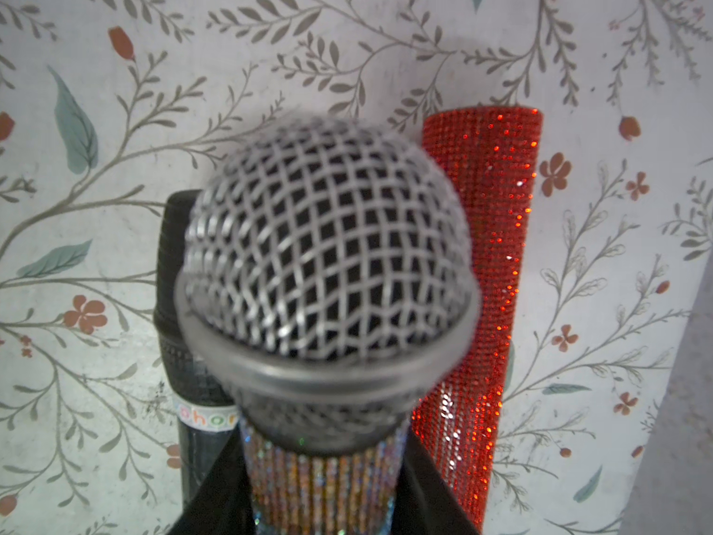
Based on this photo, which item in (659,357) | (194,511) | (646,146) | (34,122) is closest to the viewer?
(194,511)

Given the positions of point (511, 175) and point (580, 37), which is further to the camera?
point (580, 37)

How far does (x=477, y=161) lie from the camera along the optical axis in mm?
105

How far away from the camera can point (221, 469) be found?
0.201 feet

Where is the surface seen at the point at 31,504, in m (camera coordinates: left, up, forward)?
(0.147, -0.100, 0.129)

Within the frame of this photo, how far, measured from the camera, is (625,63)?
5.80 inches

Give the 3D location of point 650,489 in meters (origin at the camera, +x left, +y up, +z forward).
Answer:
(-0.216, -0.154, 0.265)

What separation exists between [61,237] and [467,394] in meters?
0.163

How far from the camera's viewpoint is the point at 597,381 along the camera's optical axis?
0.623ft

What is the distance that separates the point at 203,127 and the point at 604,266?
0.195m

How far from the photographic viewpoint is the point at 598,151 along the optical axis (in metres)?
0.155

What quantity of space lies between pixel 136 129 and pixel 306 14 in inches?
2.91

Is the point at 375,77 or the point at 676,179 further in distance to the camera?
the point at 676,179

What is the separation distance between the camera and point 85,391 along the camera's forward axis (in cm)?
12.4

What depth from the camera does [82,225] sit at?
109mm

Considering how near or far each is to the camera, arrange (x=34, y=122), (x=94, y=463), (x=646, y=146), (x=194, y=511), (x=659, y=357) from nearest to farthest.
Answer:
1. (x=194, y=511)
2. (x=34, y=122)
3. (x=94, y=463)
4. (x=646, y=146)
5. (x=659, y=357)

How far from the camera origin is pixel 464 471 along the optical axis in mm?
130

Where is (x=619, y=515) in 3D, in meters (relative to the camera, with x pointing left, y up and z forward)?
(-0.164, -0.145, 0.222)

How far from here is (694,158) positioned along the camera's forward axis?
0.168 meters

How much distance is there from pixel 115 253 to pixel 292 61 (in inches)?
3.85

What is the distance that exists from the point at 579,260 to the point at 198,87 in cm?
18.6

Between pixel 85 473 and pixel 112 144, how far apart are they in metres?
0.136

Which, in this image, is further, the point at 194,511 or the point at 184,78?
the point at 184,78
